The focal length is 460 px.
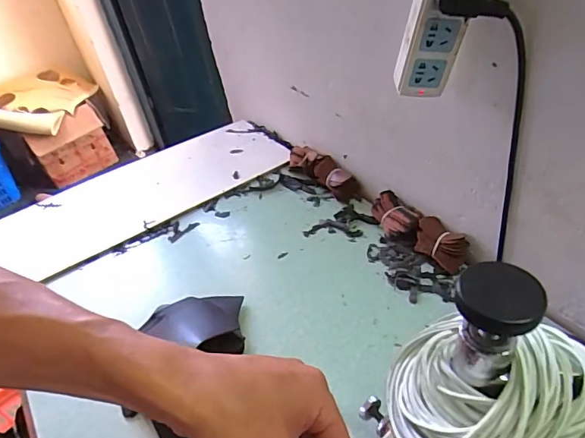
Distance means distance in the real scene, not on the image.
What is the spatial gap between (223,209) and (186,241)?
0.090 m

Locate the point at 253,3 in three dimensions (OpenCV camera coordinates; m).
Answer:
(-0.076, -0.418, 0.893)

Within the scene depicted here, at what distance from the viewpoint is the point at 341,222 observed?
739 millimetres

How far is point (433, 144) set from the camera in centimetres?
64.4

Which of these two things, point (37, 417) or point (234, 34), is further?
point (234, 34)

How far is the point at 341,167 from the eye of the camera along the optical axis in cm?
81.6

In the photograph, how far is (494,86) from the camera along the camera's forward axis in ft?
1.598

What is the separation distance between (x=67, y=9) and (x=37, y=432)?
251.5 centimetres

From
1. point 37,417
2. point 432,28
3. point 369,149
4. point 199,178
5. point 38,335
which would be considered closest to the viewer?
point 38,335

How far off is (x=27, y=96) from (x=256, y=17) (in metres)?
2.100

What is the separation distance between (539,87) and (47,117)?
2456 mm

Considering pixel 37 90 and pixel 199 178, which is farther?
pixel 37 90

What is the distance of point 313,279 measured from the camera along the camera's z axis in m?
0.650

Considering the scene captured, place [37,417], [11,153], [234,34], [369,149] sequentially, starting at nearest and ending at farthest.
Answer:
[37,417] → [369,149] → [234,34] → [11,153]

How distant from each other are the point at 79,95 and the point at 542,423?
9.026 ft

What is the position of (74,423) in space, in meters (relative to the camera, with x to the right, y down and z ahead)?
(-0.241, 0.228, 0.516)

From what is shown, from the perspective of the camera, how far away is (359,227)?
0.725 m

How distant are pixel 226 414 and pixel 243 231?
51.8 cm

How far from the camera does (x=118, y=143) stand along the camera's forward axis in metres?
2.760

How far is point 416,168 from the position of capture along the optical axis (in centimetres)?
68.2

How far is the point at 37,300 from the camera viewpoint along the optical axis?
279mm

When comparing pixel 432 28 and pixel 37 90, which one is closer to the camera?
pixel 432 28

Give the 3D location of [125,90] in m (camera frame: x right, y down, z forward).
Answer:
(-0.927, -0.715, 2.585)
